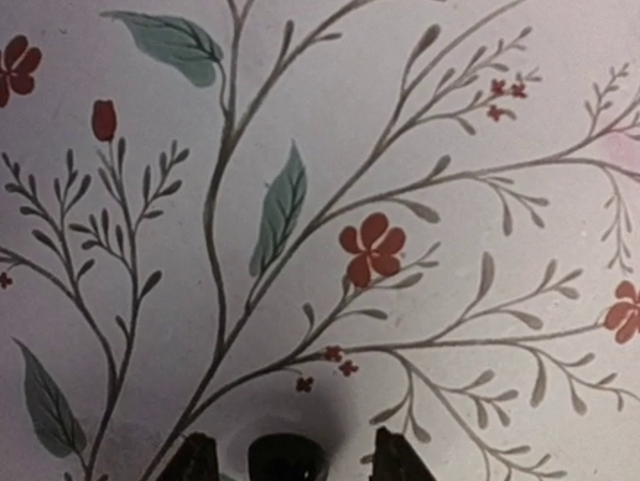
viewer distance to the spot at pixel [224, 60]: 103 mm
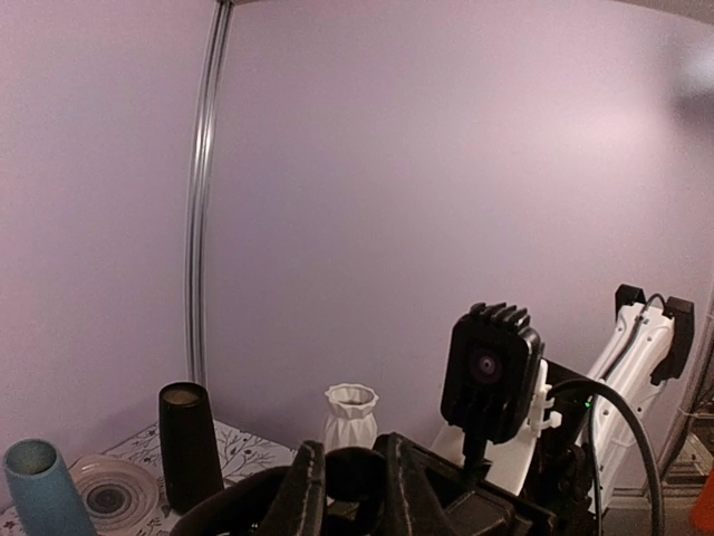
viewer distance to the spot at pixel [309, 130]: 679 mm
